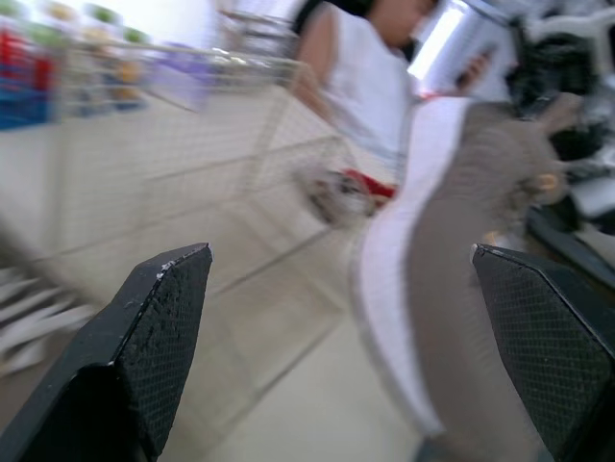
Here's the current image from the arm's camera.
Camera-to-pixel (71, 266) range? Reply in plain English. 35.3 centimetres.
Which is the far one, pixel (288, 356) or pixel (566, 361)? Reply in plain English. That would be pixel (288, 356).
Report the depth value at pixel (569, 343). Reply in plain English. Its depth is about 6.5 centimetres.
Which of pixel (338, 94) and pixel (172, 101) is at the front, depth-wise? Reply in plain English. Looks like pixel (172, 101).
